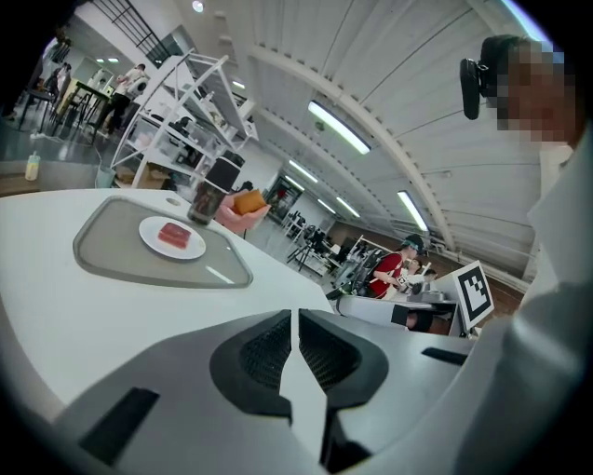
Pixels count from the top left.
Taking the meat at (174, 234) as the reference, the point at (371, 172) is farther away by 2.66 m.
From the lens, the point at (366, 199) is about 4.11 m away.
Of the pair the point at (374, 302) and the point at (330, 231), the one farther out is the point at (330, 231).
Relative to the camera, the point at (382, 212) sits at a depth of 3.90 m.
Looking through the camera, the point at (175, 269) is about 0.20 m away.
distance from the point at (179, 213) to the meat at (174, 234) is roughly 0.19 m
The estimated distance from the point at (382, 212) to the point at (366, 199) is 0.64 m.
